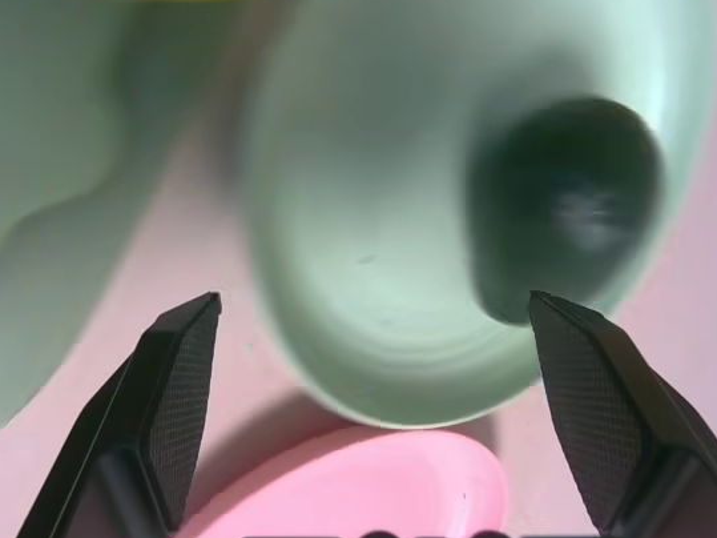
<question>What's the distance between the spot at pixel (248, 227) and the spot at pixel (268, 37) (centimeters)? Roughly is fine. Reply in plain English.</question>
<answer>The spot at pixel (248, 227) and the spot at pixel (268, 37) sit about 5 cm from each other.</answer>
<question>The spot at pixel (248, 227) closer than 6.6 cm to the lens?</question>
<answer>no</answer>
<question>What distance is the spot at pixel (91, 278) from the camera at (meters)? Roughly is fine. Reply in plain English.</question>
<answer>The estimated depth of the spot at pixel (91, 278) from the camera is 0.14 m.</answer>
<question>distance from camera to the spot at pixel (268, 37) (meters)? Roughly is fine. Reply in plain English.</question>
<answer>The camera sees the spot at pixel (268, 37) at a depth of 0.14 m.</answer>
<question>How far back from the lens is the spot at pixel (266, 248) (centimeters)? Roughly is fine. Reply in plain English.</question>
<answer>Looking through the camera, the spot at pixel (266, 248) is about 16 cm away.</answer>
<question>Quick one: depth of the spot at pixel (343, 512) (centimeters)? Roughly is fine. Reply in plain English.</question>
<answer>Seen from the camera, the spot at pixel (343, 512) lies at a depth of 22 cm.</answer>
